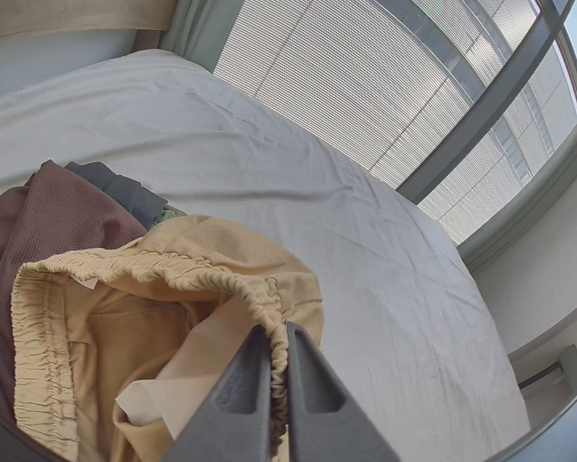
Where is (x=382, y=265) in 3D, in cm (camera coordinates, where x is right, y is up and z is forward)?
(23.9, -8.9, 56.1)

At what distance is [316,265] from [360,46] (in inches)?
41.26

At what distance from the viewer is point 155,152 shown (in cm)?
34.5

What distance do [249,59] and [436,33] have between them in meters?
0.957

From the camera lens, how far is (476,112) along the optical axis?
1.011m

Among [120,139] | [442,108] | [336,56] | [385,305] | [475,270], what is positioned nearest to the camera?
[120,139]

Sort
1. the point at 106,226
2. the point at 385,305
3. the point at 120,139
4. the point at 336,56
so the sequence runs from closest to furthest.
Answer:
the point at 106,226 → the point at 120,139 → the point at 385,305 → the point at 336,56

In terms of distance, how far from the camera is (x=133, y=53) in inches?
21.05

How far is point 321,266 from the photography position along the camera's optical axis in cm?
42.1

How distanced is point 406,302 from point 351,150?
939 mm

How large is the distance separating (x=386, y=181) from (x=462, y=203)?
0.619 meters

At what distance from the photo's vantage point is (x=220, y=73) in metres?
0.890

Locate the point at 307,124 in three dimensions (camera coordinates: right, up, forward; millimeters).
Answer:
(102, 547, 1102)

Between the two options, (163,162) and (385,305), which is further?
(385,305)

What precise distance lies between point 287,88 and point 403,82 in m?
0.607

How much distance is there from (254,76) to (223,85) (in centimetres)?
22.3

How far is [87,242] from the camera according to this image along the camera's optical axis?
0.510 ft

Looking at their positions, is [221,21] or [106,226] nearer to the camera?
[106,226]

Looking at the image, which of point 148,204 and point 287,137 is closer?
point 148,204

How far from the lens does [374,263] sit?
0.543m

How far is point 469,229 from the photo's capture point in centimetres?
153.5

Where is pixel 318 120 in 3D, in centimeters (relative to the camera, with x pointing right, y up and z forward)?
(16.1, 56.6, 108.9)

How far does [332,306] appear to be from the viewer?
0.374 meters
